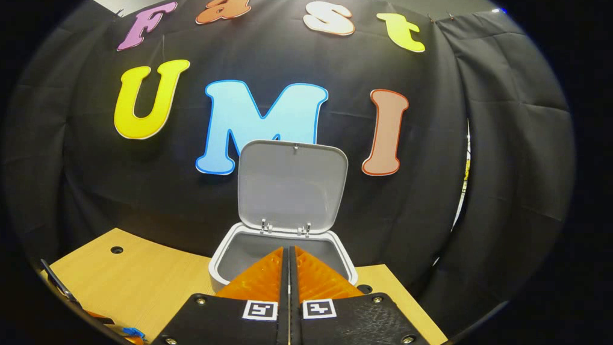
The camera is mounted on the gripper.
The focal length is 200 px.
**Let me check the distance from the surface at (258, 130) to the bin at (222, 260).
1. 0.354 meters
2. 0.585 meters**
1

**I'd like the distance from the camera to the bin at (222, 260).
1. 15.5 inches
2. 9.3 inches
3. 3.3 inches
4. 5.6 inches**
2

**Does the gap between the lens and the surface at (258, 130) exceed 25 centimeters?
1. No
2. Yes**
2

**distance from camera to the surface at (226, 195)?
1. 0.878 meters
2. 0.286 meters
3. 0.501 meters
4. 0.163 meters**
3

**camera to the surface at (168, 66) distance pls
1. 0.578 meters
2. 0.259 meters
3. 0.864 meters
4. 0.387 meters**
4

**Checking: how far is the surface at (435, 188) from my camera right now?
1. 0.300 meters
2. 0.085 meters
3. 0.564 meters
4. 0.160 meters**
3

